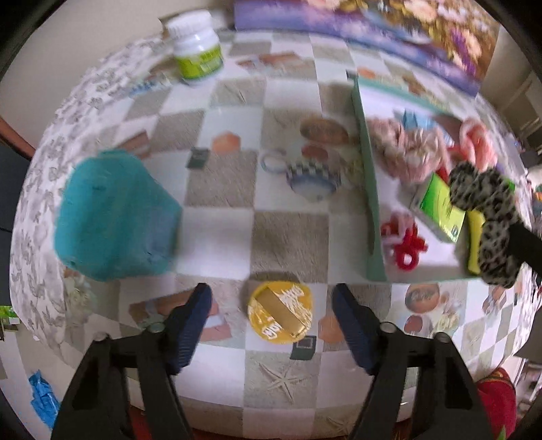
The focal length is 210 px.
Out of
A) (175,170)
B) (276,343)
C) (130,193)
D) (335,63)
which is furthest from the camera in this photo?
(335,63)

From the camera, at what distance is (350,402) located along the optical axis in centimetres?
14.3

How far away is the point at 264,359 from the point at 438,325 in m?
0.192

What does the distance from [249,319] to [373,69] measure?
0.387 meters

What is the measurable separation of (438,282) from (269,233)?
0.629ft

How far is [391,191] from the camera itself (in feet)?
0.597

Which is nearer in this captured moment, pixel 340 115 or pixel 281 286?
pixel 281 286

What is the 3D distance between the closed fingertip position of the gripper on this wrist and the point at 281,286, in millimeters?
27

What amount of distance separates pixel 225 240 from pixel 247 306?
60 mm

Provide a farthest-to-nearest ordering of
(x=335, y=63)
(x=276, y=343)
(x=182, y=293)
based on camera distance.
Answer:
(x=335, y=63) → (x=182, y=293) → (x=276, y=343)

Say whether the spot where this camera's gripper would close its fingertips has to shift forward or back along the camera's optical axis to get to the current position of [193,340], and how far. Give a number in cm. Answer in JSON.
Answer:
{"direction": "back", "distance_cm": 5.1}

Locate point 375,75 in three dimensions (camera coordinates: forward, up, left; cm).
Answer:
(22.3, 24.4, -16.4)

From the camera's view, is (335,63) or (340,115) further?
(335,63)

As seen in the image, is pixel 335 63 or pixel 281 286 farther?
pixel 335 63

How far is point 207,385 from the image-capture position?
14.8cm

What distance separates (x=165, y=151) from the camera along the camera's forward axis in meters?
0.194

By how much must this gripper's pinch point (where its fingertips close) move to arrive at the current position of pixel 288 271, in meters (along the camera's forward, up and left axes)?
(0.041, 0.002, -0.016)

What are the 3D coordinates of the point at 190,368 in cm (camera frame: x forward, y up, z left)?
(15.1, -12.6, 7.3)

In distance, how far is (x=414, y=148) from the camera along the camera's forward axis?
6.16 inches

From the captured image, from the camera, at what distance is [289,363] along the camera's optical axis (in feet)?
0.506

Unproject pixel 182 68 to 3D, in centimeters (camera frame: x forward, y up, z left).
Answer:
(18.0, 20.3, 10.9)

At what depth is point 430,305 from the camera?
0.162 metres

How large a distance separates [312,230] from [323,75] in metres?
0.220

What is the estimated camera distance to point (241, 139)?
0.643ft

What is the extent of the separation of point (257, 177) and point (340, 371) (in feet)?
0.646

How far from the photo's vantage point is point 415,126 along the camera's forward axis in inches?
6.95

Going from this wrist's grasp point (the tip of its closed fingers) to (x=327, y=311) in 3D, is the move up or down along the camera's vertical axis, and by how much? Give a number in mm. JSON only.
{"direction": "down", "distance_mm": 33}
